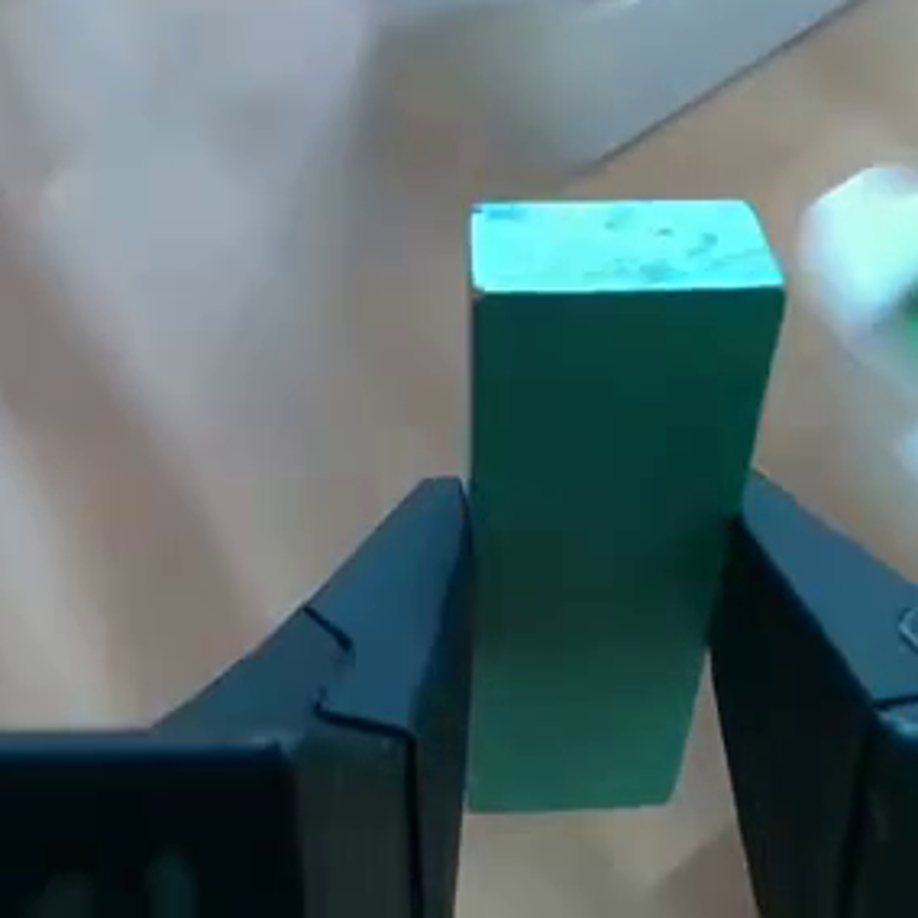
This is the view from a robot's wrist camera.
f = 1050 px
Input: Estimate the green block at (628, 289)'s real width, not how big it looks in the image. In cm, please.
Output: 2.3 centimetres
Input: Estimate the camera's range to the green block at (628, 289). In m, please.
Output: 0.080 metres
